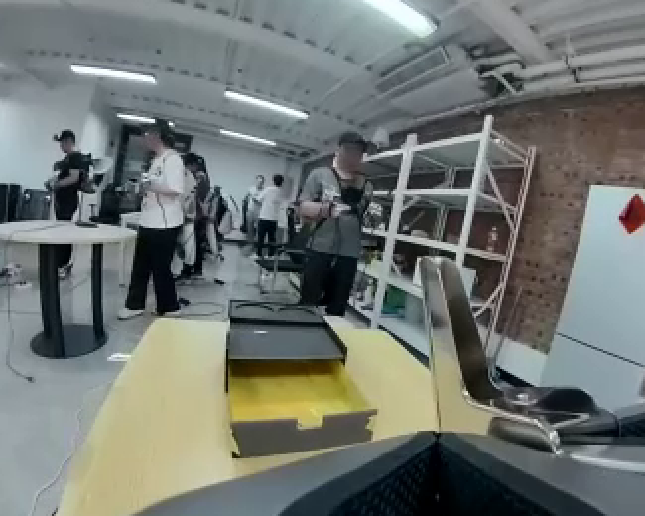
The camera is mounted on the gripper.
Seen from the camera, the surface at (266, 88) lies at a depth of 12.6m.
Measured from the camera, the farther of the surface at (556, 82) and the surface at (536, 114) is the surface at (536, 114).
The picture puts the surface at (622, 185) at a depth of 3.8m.
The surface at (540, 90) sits 5.2m from the camera.
